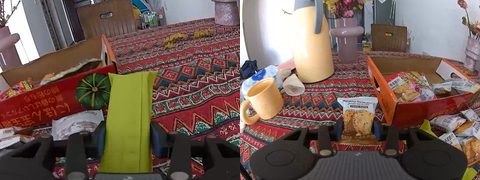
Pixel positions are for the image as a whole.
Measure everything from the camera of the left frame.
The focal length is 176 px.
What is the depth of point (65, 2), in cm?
419.9
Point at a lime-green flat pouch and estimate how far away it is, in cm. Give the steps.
Position in the image: (129, 116)
Edge pixels: (106, 120), (150, 123)
Size in pixels = √((150 − 106)² + (123 − 120)²) = 44 px
Real size ≈ 3.1 cm
Distance from the camera = focal length × real size / size in pixels = 176 × 3.1 / 44 = 12.4 cm
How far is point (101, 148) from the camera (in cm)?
9.9
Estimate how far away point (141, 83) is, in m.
0.14
